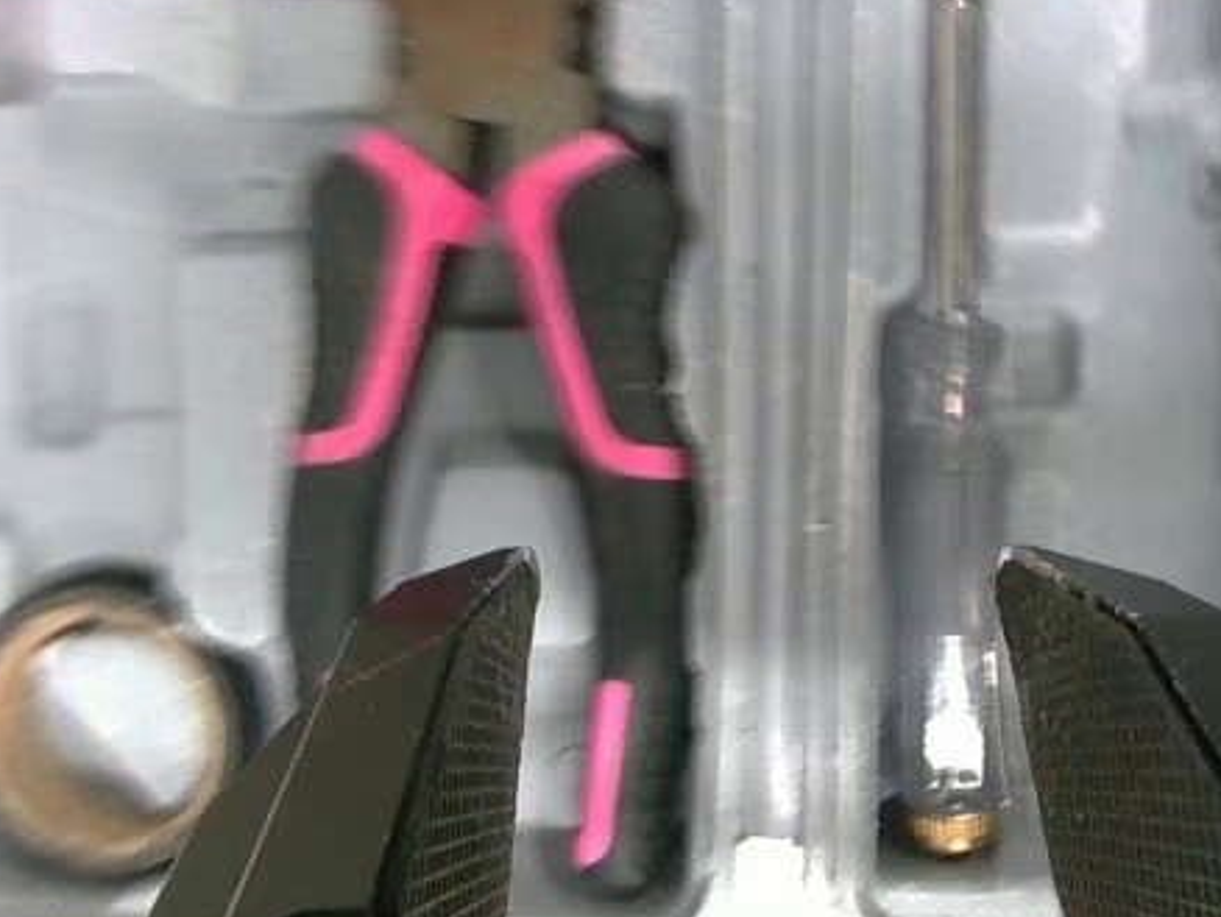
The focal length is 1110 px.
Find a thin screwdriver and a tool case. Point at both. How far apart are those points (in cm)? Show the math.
Thin screwdriver: pixel (938, 349), depth ≈ 14.8 cm
Tool case: pixel (96, 126), depth ≈ 15.5 cm
Gap in the image plane ≈ 12.1 cm
Depth gap = 15.5 - 14.8 = 0.7 cm
Straight-line distance = √(gap in the image plane² + depth gap²) = √(12.1² + 0.7²) = 12.1 cm
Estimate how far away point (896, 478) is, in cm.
15.0
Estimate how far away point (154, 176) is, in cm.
15.5
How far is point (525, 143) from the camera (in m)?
0.14
